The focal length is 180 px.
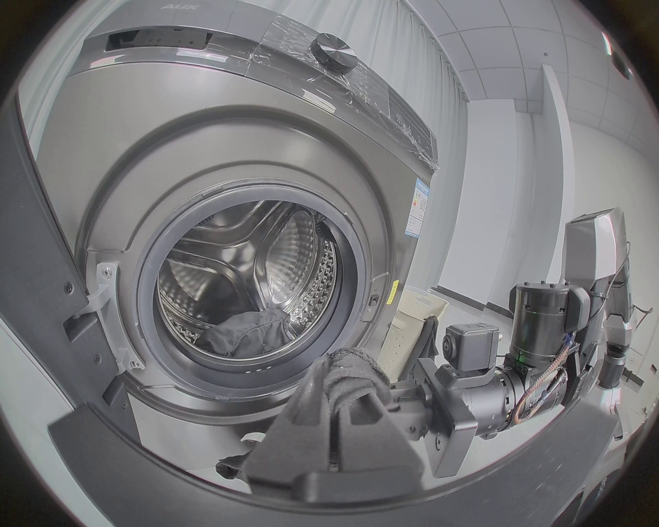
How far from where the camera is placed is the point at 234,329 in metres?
0.363

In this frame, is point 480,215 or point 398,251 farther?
point 480,215

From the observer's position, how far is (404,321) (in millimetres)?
587

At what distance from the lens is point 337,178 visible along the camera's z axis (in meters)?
0.212

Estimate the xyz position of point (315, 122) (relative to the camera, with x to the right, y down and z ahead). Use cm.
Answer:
(-1.4, -15.0, 15.9)

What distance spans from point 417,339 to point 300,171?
0.623 metres

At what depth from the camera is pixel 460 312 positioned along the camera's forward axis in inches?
66.75

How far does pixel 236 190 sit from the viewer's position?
14.6 centimetres

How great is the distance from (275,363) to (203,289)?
0.288 m

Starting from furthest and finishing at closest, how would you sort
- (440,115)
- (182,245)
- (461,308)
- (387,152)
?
(461,308) → (440,115) → (182,245) → (387,152)

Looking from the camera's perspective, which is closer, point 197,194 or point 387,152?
point 197,194

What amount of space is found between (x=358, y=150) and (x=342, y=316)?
0.277 m

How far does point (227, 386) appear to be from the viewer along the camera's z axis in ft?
0.689

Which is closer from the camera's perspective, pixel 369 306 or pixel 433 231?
pixel 369 306

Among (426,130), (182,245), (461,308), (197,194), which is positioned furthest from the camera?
(461,308)

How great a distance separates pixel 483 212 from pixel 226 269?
266.5cm

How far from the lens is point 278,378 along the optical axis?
27.4 centimetres

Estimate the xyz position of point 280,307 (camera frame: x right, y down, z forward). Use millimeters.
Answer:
(-156, 141, 552)

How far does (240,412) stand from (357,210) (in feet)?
1.281

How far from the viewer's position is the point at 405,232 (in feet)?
1.039

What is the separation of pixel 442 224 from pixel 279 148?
206.6cm

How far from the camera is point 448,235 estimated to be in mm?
1951

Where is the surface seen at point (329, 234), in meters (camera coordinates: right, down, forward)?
(0.000, -0.048, 0.290)
